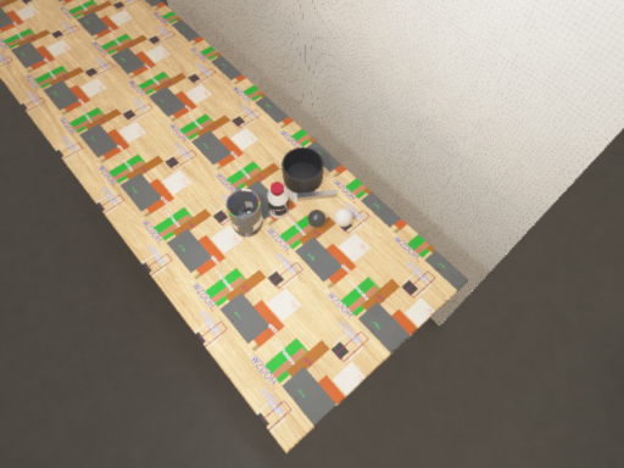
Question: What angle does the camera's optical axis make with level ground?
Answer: 62°.

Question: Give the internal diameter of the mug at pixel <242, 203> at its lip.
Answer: 6.8 cm.

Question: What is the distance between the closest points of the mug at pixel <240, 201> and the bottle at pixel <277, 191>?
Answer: 2.2 cm.

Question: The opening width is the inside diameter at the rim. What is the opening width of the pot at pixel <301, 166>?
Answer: 9.3 cm.

